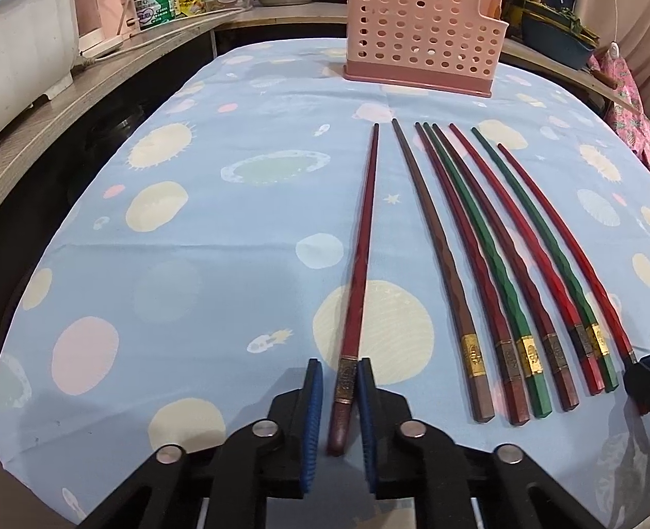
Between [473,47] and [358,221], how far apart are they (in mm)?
284

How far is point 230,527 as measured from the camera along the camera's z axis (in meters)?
0.042

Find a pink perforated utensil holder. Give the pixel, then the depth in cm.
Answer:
[420,27], 26.0 cm

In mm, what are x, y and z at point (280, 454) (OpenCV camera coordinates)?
(-12, 48, 69)

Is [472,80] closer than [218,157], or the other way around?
[218,157]

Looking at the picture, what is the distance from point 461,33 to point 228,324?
1.188ft

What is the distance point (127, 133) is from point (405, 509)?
0.607 m

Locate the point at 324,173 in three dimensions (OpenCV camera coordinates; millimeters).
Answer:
(-1, -60, 204)

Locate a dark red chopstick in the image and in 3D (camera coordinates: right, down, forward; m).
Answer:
[361, 255], at (0.019, -0.005, 0.161)

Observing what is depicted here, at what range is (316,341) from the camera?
134mm

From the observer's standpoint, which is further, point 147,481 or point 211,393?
point 211,393

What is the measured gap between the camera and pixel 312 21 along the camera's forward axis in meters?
0.512

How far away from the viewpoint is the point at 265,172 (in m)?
0.206

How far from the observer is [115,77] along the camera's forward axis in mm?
249

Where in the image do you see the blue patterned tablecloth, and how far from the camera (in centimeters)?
[182, 270], 15.8 centimeters

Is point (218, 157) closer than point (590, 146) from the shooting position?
Yes

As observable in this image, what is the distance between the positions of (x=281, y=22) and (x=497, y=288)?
0.660 m

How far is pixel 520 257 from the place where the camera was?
0.518 feet

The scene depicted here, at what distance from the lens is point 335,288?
150 mm

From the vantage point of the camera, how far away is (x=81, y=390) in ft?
0.372
